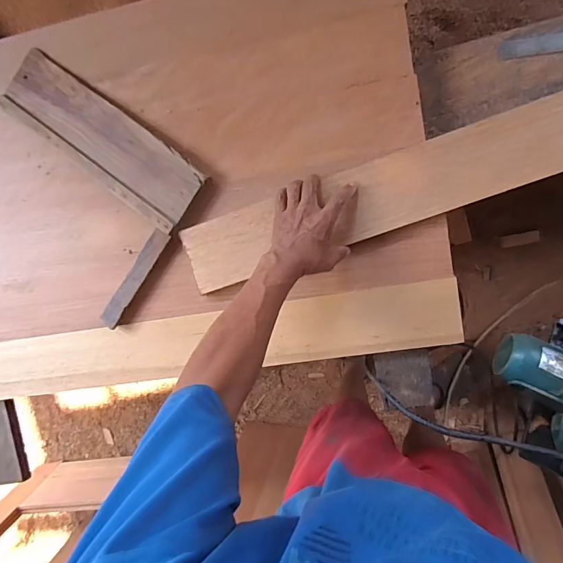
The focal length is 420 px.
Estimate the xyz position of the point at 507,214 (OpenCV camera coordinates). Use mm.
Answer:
(665, -196, 1153)

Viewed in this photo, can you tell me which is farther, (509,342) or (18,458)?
(18,458)

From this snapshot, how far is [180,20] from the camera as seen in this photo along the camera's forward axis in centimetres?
69.1

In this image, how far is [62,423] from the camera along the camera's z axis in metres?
1.602

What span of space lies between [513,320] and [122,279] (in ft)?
3.460

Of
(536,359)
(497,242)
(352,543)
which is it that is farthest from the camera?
(497,242)

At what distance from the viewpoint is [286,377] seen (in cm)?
137.0

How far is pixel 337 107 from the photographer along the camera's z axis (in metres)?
0.638

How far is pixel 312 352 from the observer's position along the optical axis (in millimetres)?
676

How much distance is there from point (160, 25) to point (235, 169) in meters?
0.262

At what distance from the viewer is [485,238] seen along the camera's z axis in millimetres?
1191

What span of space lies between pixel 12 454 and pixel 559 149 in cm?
104.3

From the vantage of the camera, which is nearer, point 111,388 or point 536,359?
point 536,359

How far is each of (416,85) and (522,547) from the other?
3.352 ft

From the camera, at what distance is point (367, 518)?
36.3cm

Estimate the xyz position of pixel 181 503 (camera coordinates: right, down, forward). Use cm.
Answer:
(-7.1, 16.3, 31.3)

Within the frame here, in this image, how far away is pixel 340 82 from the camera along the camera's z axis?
0.635m

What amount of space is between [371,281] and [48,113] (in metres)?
0.614

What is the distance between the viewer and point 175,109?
0.702m

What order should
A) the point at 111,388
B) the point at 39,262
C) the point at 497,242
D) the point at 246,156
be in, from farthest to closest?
the point at 111,388 → the point at 497,242 → the point at 39,262 → the point at 246,156

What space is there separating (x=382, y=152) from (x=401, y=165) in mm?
35

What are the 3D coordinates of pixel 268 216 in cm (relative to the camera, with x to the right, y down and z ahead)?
(-1.5, -10.2, 65.4)
